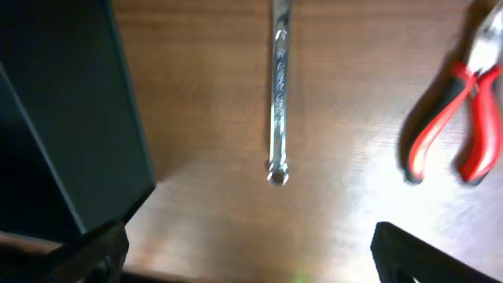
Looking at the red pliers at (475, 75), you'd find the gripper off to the left in this shot.
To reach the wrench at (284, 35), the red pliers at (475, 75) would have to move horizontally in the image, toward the left.
